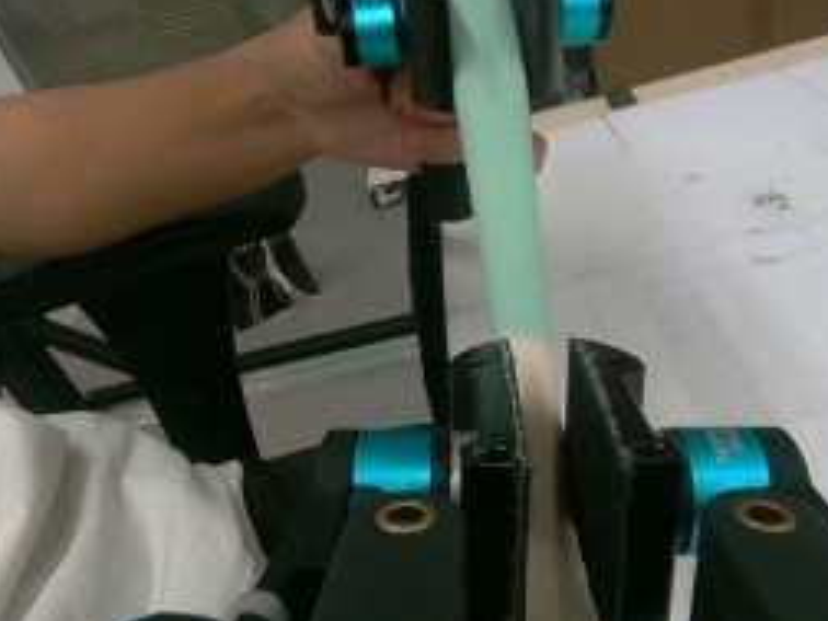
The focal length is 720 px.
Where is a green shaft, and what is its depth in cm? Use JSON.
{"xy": [504, 195], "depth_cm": 12.2}
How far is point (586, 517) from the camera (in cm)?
9.2
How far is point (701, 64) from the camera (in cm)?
180.7
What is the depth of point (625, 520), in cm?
7.7
